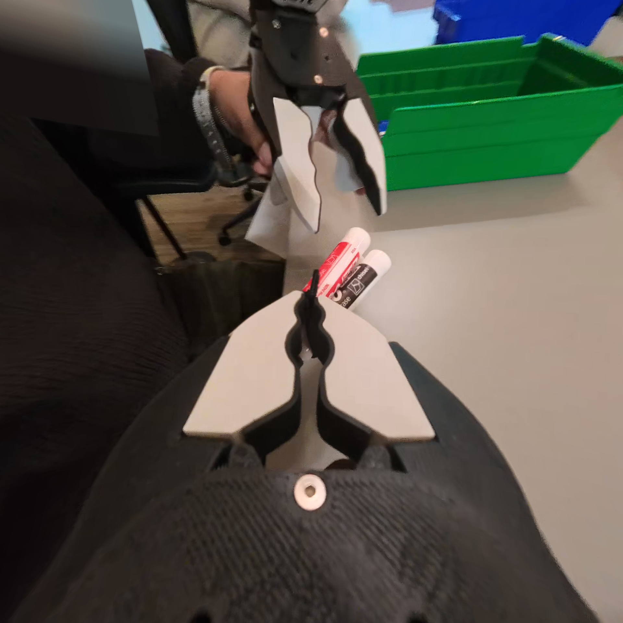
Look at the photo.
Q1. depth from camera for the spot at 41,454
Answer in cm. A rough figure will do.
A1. 18cm

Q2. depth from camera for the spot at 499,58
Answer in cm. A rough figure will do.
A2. 40cm

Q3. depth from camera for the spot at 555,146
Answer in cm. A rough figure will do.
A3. 33cm

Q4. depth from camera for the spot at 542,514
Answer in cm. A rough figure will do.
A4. 17cm

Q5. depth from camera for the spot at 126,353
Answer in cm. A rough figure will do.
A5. 22cm

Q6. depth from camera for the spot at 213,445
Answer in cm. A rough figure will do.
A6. 6cm

